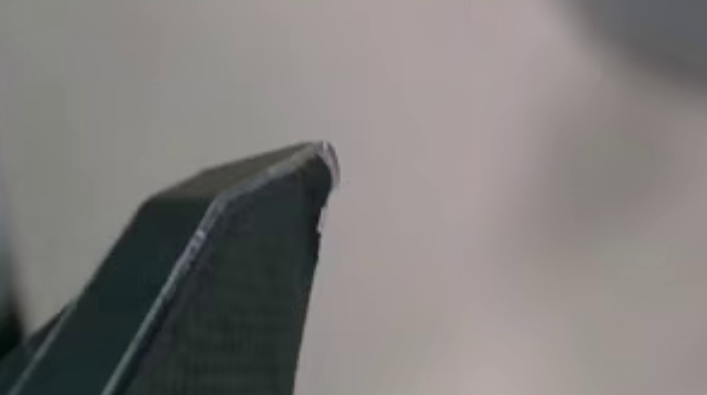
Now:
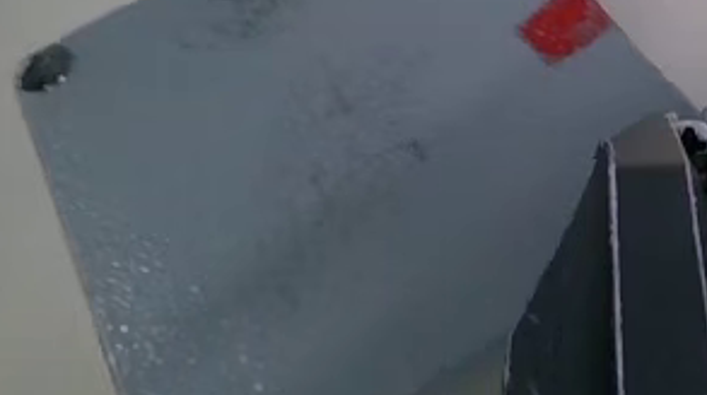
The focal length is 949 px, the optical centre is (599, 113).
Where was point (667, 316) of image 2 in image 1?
on the gripper
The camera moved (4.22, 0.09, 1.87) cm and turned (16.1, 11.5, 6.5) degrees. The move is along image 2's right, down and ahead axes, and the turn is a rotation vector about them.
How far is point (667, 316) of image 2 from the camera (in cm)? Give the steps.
Same point in image 1: it moves with the camera, so can't triangulate
Estimated depth ≈ 6.4 cm
